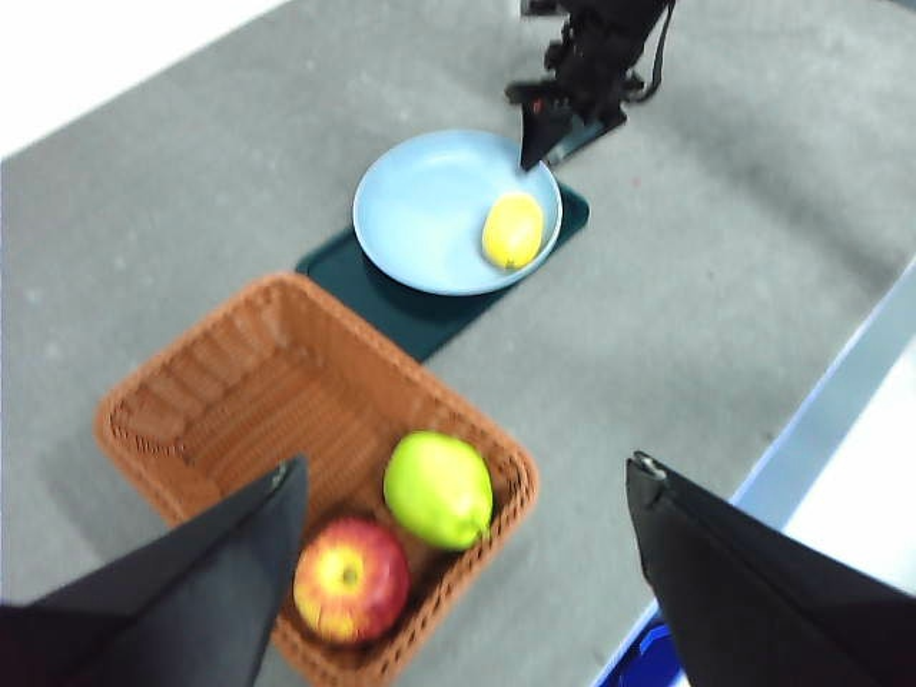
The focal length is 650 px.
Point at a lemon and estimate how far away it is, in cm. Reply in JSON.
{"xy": [513, 228], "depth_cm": 58.8}
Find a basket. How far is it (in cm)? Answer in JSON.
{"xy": [281, 375], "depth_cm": 55.7}
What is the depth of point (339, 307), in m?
0.528
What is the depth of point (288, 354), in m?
0.569
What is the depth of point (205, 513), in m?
0.105
